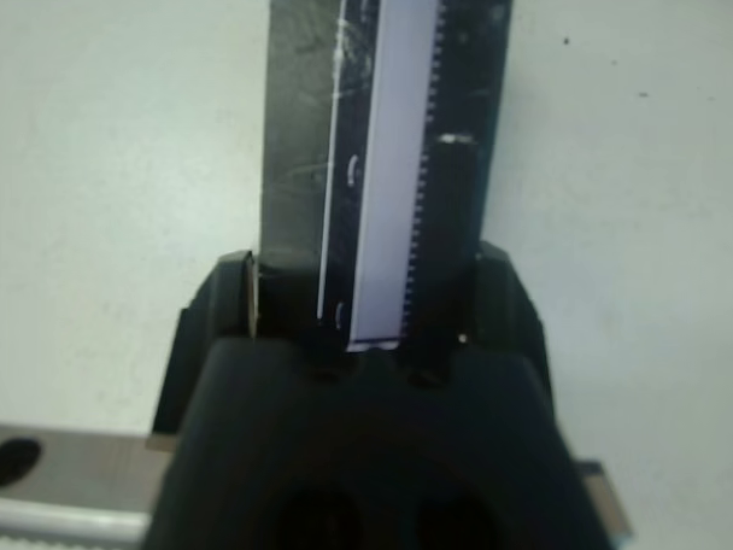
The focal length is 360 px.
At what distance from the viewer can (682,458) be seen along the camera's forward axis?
0.12 m

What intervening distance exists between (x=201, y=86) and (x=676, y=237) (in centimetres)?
17.9

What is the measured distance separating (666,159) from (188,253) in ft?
0.57

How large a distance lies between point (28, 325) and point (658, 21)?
26.2cm

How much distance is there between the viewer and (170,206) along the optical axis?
5.11 inches

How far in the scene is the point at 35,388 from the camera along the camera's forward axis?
5.00 inches

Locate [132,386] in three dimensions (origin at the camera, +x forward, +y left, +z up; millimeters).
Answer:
(127, 87, -41)

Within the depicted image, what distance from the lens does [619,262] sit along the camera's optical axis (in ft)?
0.42

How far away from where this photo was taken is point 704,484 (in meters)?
0.12

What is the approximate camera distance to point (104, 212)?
0.13m

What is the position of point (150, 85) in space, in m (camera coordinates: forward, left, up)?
(0.132, 0.082, 0.073)

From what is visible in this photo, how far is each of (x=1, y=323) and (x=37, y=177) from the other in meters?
0.06

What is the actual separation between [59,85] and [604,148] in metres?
0.21

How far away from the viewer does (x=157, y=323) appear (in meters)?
0.13

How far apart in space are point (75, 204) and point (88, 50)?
6.1cm

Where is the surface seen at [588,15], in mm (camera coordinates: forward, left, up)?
(133, -81, 95)

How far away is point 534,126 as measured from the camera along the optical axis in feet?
0.43

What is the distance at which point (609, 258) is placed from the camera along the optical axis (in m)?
0.13
